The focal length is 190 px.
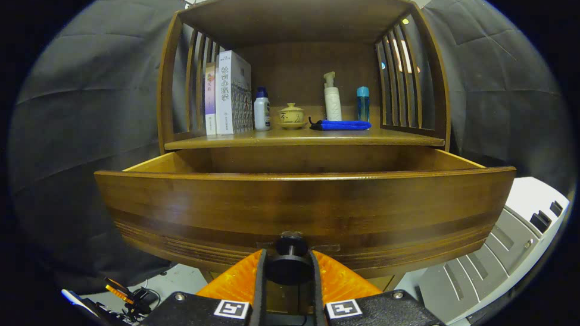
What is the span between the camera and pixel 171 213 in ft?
0.523

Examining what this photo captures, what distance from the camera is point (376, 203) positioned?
138mm

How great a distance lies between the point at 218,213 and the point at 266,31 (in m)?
0.609

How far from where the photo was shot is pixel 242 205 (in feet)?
0.485

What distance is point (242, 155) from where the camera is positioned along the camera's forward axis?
1.437 feet

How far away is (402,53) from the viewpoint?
1.161 feet

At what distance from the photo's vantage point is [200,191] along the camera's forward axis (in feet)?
0.488

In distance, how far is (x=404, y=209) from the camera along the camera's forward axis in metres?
0.138

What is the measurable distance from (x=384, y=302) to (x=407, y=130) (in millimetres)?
473

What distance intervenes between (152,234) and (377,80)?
74.9 cm

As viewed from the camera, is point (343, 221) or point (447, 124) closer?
point (343, 221)

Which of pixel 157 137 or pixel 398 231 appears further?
pixel 157 137

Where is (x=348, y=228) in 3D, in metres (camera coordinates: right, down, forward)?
(0.048, 0.060, 0.146)

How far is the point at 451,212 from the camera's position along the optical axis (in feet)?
0.443

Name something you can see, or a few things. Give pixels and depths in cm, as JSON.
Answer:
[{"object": "drawer", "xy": [306, 210], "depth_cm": 14.4}, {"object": "bench", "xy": [306, 138], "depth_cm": 31.1}]

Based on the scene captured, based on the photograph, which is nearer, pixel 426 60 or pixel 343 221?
pixel 343 221

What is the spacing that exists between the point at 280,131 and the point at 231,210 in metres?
0.344

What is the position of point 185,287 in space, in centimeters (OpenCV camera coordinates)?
(-51.5, 69.8, 65.9)
